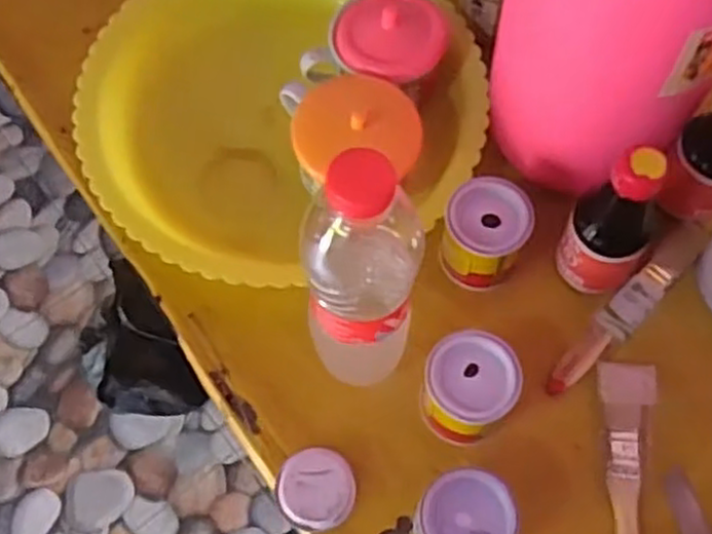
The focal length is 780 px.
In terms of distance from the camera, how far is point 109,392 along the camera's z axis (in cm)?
111.2

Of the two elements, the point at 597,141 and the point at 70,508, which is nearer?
the point at 597,141

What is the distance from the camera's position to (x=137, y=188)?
0.56 metres

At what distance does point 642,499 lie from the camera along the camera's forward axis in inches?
19.30

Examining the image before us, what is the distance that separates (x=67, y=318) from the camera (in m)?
1.30

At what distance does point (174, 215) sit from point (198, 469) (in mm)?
754

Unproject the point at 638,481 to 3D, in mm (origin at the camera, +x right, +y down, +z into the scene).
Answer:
(180, 136, 493)

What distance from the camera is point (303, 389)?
0.54m

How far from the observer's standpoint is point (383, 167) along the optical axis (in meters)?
0.34

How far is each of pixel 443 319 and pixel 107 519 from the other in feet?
2.77

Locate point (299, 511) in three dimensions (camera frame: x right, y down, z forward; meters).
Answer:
(-0.035, 0.154, 0.489)

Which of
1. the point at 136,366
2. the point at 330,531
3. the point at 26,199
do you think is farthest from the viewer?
the point at 26,199

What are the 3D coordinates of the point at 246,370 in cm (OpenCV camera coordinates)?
(-7.6, 7.2, 54.0)

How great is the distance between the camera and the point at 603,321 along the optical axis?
53.6 centimetres

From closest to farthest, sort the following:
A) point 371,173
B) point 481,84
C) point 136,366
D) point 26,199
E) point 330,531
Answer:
point 371,173 → point 330,531 → point 481,84 → point 136,366 → point 26,199

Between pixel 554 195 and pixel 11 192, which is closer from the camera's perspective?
pixel 554 195

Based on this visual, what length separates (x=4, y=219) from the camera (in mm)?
1372

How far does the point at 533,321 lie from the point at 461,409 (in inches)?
4.42

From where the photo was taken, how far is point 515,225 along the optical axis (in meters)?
0.52

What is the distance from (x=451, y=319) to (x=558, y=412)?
0.10 metres

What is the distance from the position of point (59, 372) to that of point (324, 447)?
887mm

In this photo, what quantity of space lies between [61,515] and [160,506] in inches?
6.03
